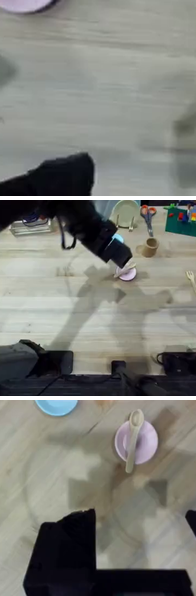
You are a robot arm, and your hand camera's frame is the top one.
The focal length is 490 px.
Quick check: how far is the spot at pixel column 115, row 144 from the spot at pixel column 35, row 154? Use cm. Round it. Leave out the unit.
8
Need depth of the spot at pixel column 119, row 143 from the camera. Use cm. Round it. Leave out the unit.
45
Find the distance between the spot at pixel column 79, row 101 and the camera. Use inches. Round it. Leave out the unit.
18
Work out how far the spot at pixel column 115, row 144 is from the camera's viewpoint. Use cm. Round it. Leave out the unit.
45
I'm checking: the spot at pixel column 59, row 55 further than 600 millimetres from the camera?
No
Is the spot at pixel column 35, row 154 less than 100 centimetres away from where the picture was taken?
Yes
